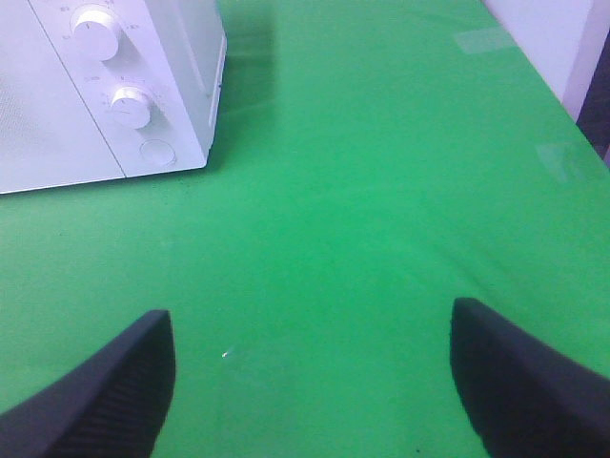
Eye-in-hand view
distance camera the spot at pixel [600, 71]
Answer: Its depth is about 0.624 m.
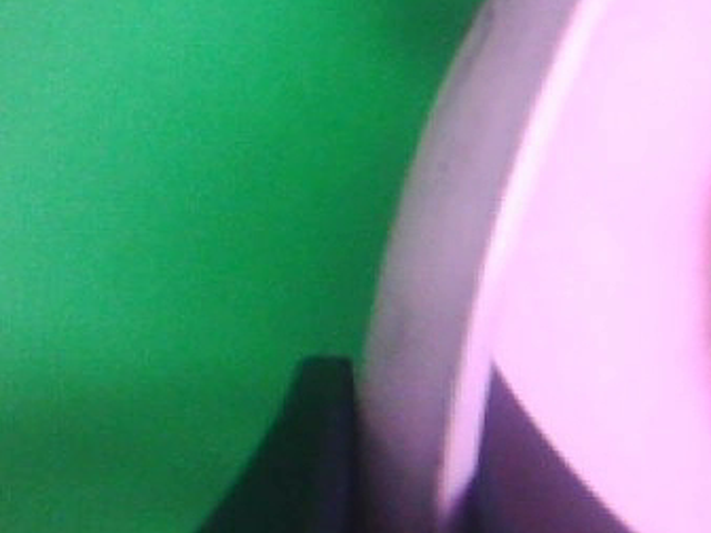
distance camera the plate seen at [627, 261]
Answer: Its depth is about 0.145 m.
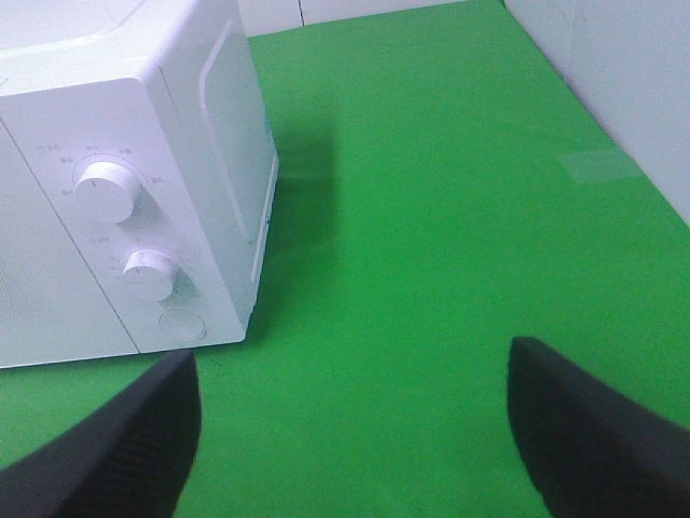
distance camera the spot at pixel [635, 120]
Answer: Its depth is about 0.581 m.
